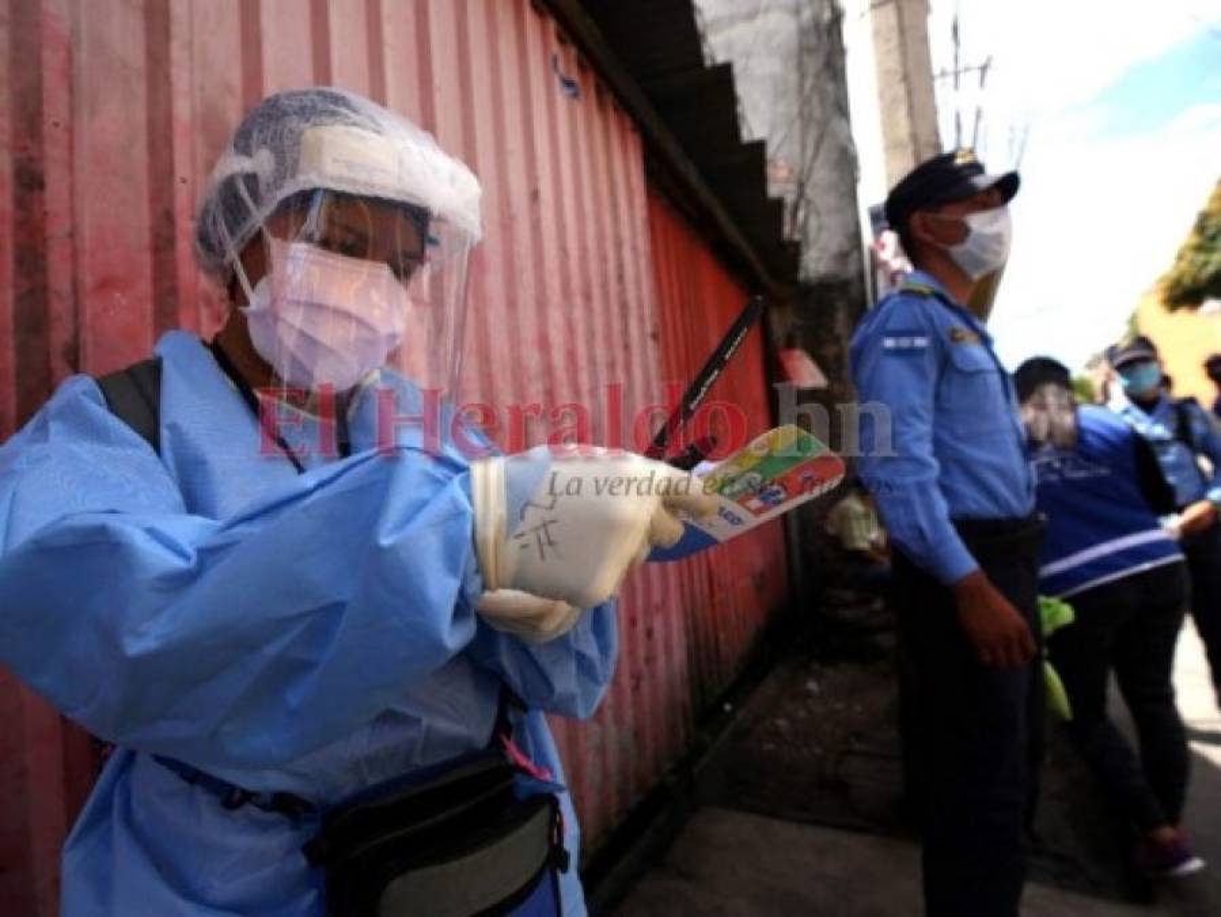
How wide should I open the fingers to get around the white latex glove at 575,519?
9.1 centimetres.
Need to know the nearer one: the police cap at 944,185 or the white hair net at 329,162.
The white hair net.
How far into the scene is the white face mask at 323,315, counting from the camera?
68.3 centimetres.
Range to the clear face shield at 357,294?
69.4 centimetres.
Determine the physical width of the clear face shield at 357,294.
19.8 centimetres.
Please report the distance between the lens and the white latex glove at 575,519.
48.8 centimetres.
